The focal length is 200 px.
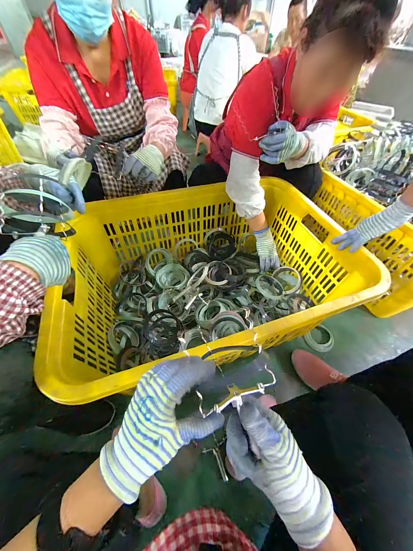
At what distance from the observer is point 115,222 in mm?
734

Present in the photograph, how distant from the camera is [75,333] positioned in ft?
1.564

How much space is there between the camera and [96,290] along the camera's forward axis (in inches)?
27.63

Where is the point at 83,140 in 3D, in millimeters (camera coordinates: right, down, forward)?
(-463, -505, 764)

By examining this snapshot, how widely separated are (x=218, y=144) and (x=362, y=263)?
75.2 cm

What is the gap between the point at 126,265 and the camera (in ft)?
2.928

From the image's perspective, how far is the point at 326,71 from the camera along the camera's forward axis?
53.3 cm

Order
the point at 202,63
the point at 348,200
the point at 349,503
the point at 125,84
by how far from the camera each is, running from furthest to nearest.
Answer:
the point at 202,63 > the point at 348,200 > the point at 125,84 > the point at 349,503

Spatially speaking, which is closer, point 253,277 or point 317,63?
point 317,63

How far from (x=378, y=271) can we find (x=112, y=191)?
3.233 ft

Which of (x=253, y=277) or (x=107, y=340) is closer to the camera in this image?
(x=107, y=340)

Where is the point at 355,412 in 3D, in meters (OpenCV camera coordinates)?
(0.247, 0.227, 0.338)

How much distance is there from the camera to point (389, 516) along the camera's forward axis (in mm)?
277

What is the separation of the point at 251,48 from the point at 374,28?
1310 mm

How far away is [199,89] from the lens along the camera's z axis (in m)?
1.476

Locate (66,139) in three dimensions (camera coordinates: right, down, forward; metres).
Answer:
(-0.468, -0.455, 0.682)

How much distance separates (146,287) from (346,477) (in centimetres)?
75.9

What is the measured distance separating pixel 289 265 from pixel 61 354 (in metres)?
0.818

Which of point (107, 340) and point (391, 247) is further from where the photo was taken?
point (391, 247)

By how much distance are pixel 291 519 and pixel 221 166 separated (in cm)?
100.1

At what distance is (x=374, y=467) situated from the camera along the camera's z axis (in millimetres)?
303

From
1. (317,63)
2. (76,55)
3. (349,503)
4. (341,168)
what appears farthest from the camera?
(341,168)

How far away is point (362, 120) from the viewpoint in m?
1.386
